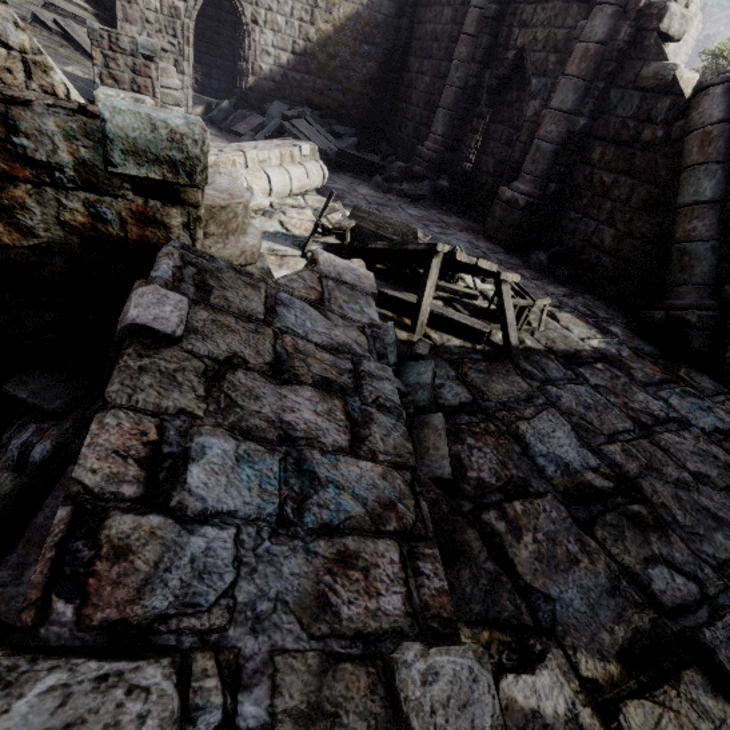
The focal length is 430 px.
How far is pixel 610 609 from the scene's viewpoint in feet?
9.53

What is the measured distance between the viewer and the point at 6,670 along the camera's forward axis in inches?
33.4

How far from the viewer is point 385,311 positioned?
5859 mm

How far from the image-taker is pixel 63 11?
11.9 meters

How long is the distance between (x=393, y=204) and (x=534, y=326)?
6.40m

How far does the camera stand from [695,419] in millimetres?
5408

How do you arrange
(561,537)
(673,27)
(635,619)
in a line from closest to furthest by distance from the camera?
(635,619) < (561,537) < (673,27)

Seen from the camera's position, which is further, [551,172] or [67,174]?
[551,172]

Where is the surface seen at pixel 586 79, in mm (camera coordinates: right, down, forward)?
(4595, -5921, 8883)

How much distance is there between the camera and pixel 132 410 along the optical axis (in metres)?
1.40

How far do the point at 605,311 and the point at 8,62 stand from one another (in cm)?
1015

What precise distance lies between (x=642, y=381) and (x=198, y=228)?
6.08m

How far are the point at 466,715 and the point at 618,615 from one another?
2277 mm

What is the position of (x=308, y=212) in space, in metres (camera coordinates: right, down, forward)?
(-1.18, -3.20, 9.02)

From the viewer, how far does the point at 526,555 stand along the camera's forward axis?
309 centimetres

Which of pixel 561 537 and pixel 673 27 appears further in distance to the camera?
pixel 673 27

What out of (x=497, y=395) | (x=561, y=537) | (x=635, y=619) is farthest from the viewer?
(x=497, y=395)

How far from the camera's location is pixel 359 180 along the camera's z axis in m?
13.2

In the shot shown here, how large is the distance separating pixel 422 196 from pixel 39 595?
13121 mm

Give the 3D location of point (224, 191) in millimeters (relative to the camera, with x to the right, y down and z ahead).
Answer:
(-908, -1122, 2773)

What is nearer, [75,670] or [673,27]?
[75,670]

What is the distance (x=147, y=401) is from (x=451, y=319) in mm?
4685

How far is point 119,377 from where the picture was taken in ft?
4.81
